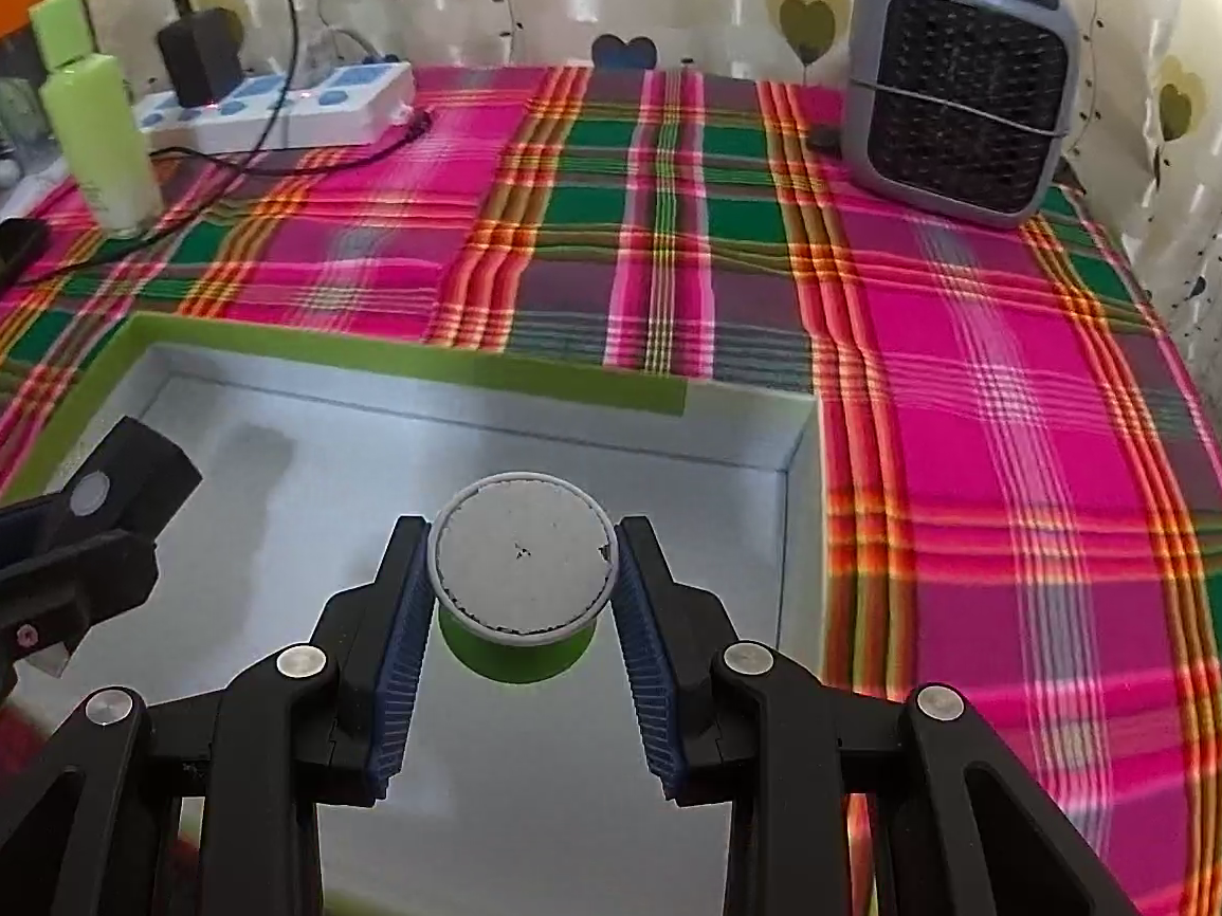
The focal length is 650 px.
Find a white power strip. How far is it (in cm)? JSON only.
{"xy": [341, 123], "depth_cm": 35.8}
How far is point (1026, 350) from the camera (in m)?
0.208
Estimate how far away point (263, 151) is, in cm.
38.1
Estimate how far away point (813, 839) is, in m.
0.047
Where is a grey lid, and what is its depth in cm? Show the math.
Location: (517, 567)
Endpoints: (431, 559), (615, 559)
Apparent span = 615 − 431 = 184 px
Real span ≈ 3.2 cm
Distance = focal length × real span / apparent span = 650 × 3.2 / 184 = 11.3 cm
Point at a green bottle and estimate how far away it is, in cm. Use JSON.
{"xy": [92, 113], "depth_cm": 28.0}
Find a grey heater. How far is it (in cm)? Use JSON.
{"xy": [959, 97], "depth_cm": 22.6}
